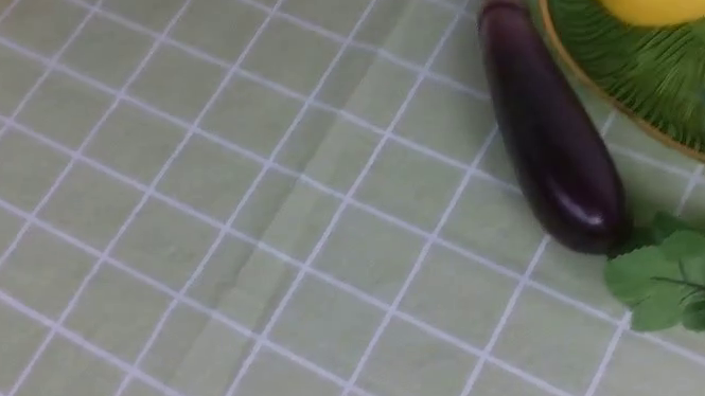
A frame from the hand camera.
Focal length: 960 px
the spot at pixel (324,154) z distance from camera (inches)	19
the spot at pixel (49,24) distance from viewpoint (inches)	22
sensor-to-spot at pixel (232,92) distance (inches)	20
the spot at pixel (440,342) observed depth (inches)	17
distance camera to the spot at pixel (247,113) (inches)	20
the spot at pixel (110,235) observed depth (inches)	19
